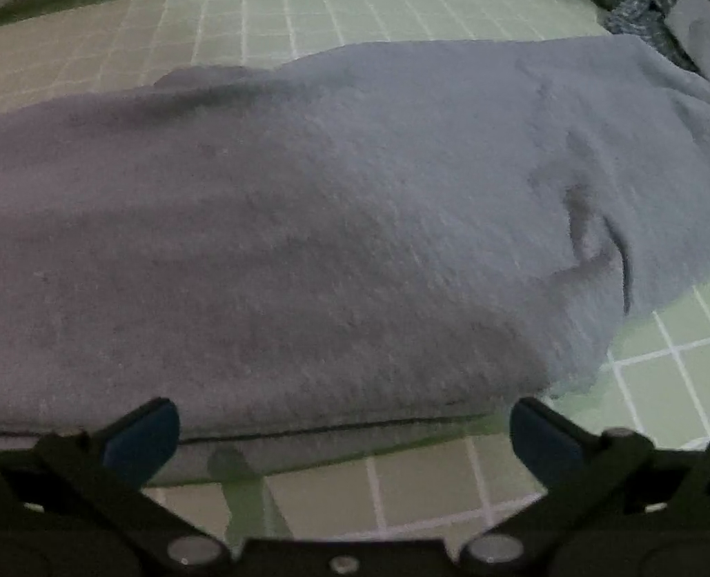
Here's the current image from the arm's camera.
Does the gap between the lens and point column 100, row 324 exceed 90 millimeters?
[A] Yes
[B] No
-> A
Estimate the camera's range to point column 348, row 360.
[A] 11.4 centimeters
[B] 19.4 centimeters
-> B
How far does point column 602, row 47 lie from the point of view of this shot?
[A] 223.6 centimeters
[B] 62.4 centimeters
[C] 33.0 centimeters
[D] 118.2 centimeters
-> C
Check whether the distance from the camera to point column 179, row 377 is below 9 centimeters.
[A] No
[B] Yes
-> A
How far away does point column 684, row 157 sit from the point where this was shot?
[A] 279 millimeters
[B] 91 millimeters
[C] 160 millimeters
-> A
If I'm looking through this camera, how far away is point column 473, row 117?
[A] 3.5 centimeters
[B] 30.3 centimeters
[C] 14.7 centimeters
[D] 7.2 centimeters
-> B
